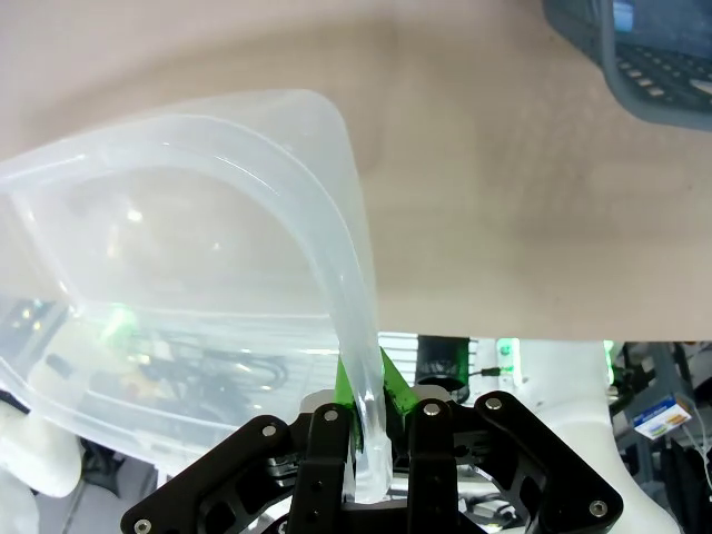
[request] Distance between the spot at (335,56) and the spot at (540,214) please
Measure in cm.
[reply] Approx. 18 centimetres
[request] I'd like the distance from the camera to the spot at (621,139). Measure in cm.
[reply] Approx. 23 centimetres
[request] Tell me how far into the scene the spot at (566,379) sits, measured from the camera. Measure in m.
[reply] Approx. 0.44 metres
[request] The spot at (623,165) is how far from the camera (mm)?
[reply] Approx. 238 millimetres
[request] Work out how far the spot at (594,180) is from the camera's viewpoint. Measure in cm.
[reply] Approx. 25 centimetres
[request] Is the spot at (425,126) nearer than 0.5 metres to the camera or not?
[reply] Yes
